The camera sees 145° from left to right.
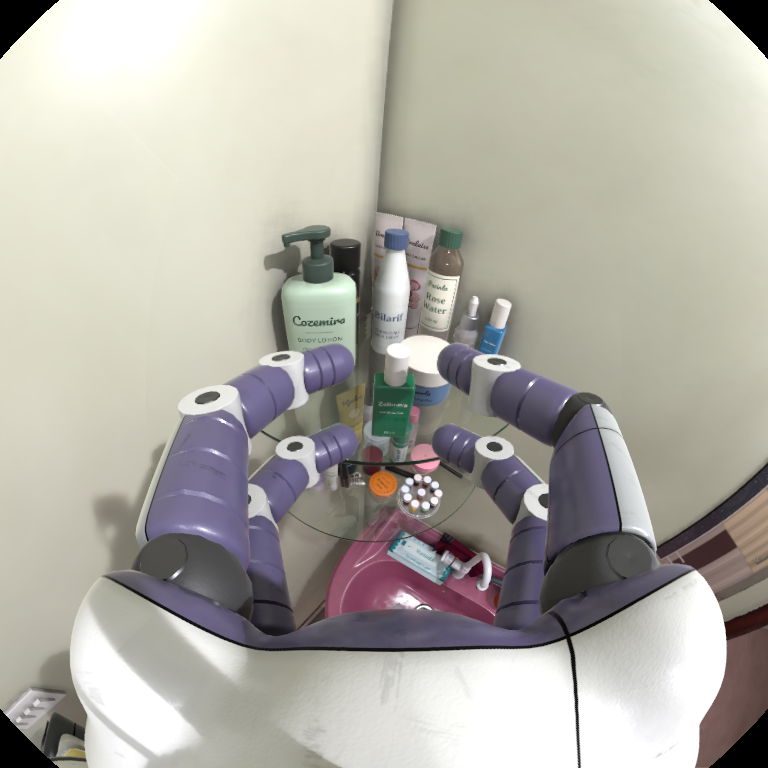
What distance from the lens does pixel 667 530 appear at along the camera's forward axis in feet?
0.967

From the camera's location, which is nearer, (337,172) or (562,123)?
(562,123)

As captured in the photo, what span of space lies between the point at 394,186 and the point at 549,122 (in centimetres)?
19.2

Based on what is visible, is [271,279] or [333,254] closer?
[271,279]

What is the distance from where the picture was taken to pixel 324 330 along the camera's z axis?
0.280m

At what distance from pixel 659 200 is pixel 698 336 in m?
0.138

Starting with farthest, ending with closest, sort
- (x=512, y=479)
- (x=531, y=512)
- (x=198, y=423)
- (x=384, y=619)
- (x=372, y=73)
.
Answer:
(x=372, y=73), (x=512, y=479), (x=531, y=512), (x=198, y=423), (x=384, y=619)

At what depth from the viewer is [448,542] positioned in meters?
0.683

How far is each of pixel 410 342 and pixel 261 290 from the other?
0.158 metres

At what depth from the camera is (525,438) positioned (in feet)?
1.303

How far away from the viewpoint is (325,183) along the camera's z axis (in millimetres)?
253

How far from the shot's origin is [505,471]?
158mm

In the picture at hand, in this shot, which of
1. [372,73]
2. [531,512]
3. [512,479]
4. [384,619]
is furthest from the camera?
[372,73]

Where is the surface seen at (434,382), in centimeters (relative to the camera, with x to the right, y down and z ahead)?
(4.8, -0.1, 28.5)

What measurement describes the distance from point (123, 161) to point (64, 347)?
127 mm

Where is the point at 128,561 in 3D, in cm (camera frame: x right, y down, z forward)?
(-29.4, 20.4, 21.7)

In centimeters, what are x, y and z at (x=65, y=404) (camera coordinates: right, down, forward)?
(-23.1, 1.5, 13.2)

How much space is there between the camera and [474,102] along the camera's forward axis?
0.196 meters

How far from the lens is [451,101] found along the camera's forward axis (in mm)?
207

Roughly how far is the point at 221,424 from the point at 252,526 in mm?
58

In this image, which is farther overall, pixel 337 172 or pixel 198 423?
pixel 337 172

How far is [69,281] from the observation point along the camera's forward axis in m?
0.109

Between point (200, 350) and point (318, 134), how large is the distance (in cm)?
22.7
